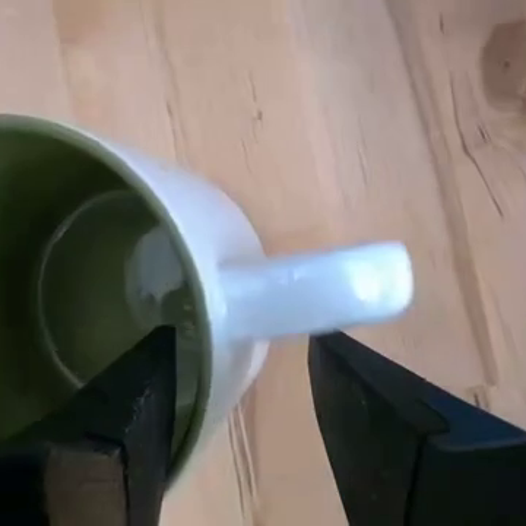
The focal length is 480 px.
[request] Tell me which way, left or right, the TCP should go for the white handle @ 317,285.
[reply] It's right for the white handle @ 317,285.
